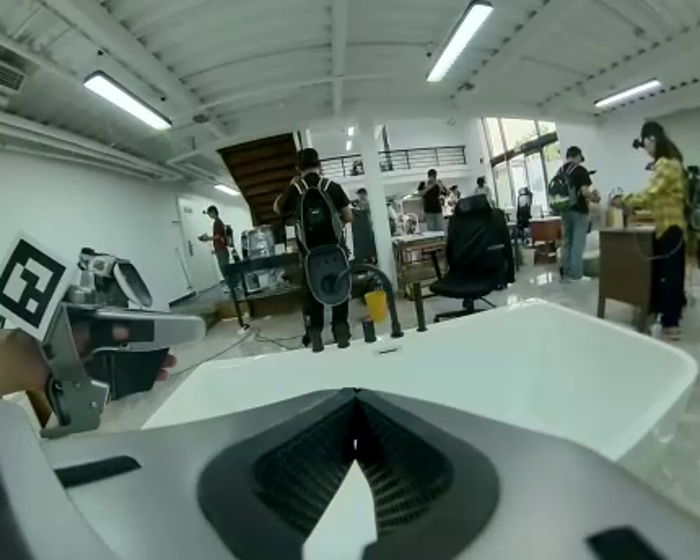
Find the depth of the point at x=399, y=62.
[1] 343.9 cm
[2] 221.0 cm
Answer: 2
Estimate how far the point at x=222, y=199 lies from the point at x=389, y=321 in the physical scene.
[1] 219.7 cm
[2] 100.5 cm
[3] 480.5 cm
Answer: 3
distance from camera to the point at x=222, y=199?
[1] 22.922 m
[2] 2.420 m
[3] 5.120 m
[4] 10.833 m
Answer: 3
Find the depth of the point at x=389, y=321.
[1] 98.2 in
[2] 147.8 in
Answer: 1
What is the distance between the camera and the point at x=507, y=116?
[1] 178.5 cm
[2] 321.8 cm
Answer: 2
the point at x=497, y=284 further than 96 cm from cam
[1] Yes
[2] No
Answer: 1
